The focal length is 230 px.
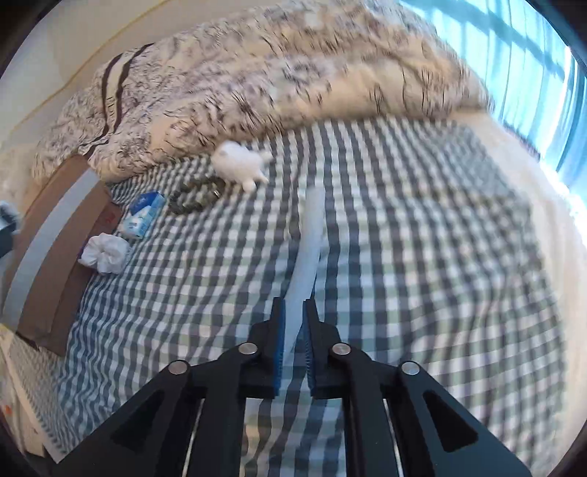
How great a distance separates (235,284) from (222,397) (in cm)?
14.3

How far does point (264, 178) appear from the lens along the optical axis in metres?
0.260

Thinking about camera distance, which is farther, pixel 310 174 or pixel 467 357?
pixel 310 174

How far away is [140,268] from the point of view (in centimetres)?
23.0

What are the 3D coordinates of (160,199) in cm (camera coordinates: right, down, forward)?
(-19.7, -7.0, 29.1)

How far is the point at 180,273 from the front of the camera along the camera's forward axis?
0.212 m

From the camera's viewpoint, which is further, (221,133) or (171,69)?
(171,69)

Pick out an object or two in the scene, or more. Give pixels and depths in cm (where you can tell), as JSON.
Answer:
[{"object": "checked sheet", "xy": [422, 239], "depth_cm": 17.5}, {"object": "dark bead bracelet", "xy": [194, 198]}, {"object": "white plush toy", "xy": [240, 163], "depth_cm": 25.3}, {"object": "long white tube", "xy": [310, 239], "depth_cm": 18.7}, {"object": "crumpled white tissue", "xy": [105, 253], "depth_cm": 22.8}, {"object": "small blue-and-white carton", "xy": [143, 215], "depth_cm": 26.7}]

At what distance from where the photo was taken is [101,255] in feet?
0.740

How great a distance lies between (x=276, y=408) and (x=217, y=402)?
10.0 cm

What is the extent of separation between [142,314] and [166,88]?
0.603m

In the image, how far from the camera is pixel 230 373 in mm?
64

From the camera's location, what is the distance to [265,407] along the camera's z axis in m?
0.127

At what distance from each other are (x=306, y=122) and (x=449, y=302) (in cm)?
29.1

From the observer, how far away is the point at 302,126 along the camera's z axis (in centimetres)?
30.0

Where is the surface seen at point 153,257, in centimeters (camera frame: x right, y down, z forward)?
(-16.6, 1.3, 23.5)

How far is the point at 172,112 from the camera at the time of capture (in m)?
0.321

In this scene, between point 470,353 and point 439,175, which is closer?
point 470,353
